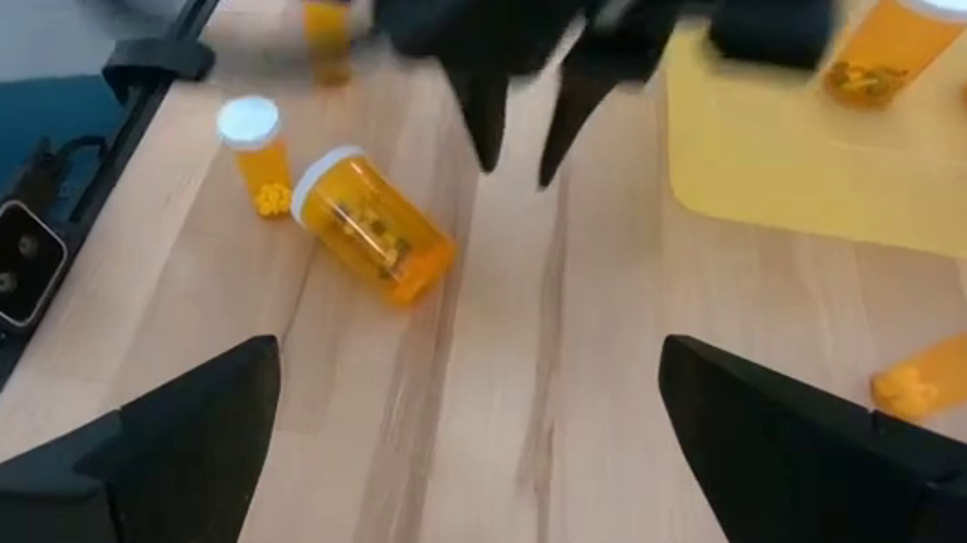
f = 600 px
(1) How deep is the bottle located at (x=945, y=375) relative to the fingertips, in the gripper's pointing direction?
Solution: 9.7 cm more.
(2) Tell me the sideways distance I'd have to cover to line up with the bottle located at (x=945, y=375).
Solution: About 19.1 cm to the right, I think.
